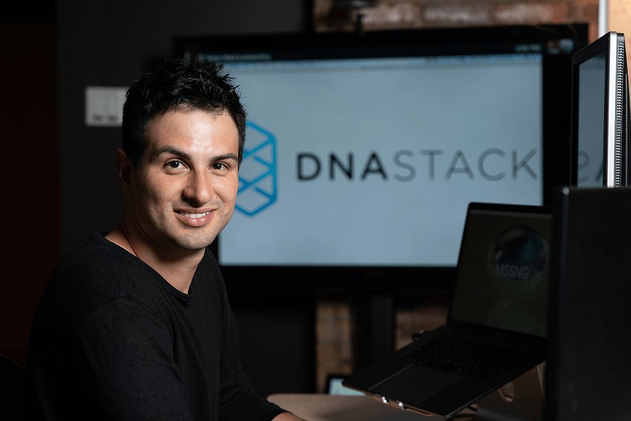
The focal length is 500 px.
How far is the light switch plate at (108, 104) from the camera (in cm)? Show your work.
Edge pixels: (84, 99), (125, 99)
Real span ≈ 18.1 cm
Apparent span = 125 - 84 = 41 px
Depth = focal length · real span / apparent span = 500 · 18.1 / 41 = 220.7 cm
